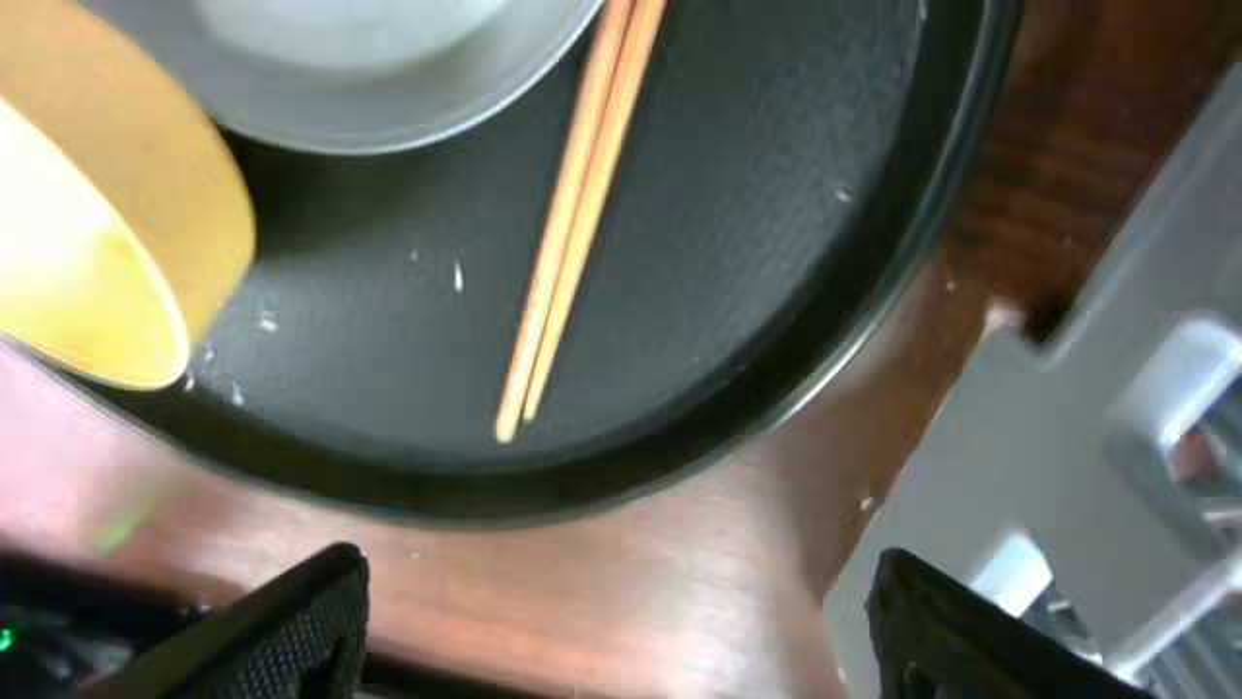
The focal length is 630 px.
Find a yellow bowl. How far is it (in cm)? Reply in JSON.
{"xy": [127, 216], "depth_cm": 14.9}
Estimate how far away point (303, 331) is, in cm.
24.1
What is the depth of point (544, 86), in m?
0.182
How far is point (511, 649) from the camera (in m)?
0.341
